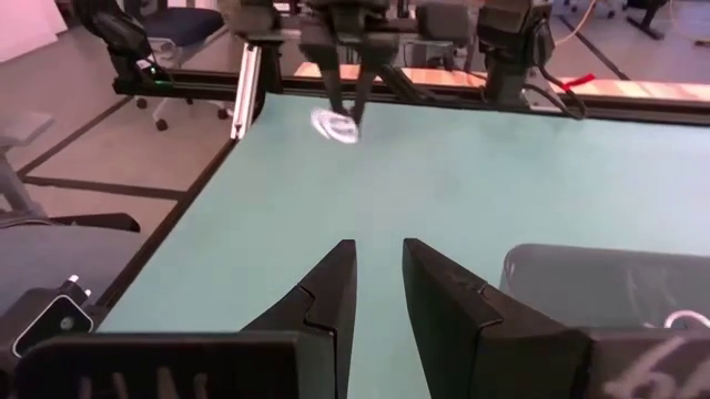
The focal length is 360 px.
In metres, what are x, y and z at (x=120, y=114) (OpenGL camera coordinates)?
(-1.499, 0.528, -2.303)

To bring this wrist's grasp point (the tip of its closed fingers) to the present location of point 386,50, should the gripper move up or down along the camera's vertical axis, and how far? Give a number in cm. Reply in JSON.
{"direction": "up", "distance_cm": 13.3}

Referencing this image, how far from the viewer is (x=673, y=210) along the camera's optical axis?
368mm

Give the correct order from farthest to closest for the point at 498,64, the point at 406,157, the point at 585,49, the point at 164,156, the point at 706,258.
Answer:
1. the point at 585,49
2. the point at 164,156
3. the point at 498,64
4. the point at 406,157
5. the point at 706,258

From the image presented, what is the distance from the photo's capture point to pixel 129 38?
0.544 metres

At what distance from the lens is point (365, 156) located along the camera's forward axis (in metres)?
0.446

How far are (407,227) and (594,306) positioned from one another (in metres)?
0.163

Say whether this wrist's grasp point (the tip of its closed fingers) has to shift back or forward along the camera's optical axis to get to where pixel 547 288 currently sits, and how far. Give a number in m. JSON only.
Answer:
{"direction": "forward", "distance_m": 0.144}

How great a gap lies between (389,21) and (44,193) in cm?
211.3

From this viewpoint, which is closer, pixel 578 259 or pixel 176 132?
pixel 578 259

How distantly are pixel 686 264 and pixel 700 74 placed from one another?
3443 millimetres

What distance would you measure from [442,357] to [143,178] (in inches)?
79.72

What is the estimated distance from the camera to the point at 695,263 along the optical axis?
228 millimetres

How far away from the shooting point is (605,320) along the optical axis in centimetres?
26.6

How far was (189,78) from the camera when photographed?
614 millimetres

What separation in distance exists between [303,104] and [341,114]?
27.3 centimetres

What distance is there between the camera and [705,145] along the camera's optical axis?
17.78 inches

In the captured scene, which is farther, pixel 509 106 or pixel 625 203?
pixel 509 106

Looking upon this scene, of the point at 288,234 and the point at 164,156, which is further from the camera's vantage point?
the point at 164,156

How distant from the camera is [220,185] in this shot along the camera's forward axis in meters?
0.410

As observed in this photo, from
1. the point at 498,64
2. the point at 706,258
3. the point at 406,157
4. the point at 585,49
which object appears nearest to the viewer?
the point at 706,258

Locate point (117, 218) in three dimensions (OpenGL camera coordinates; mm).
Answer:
(-484, -46, -734)

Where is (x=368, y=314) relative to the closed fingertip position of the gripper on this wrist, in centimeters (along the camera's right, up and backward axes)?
(0.2, -7.5, -17.7)

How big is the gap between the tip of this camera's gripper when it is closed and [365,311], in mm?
192

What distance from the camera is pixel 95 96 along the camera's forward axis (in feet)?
8.229

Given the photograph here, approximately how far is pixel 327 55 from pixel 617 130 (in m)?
0.429

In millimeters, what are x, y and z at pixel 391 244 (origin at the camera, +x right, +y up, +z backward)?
(36, -45, -340)
